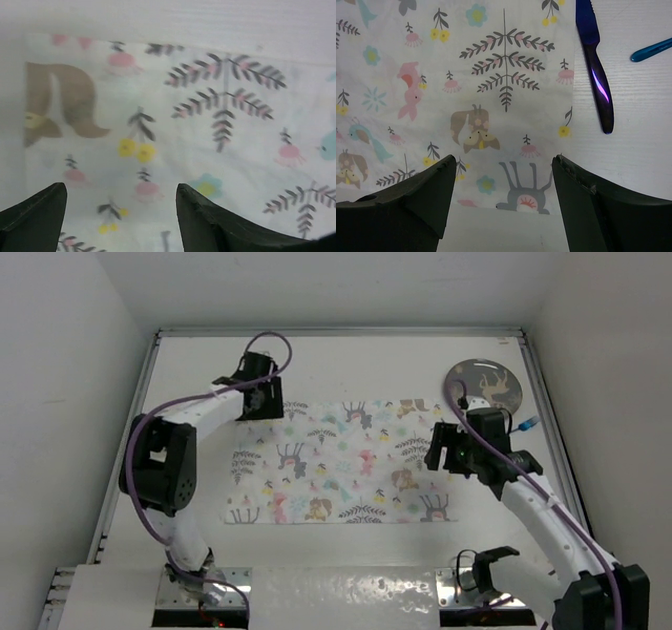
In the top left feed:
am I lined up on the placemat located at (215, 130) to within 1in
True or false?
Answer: false
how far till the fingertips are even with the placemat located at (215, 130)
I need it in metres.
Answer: roughly 0.056m
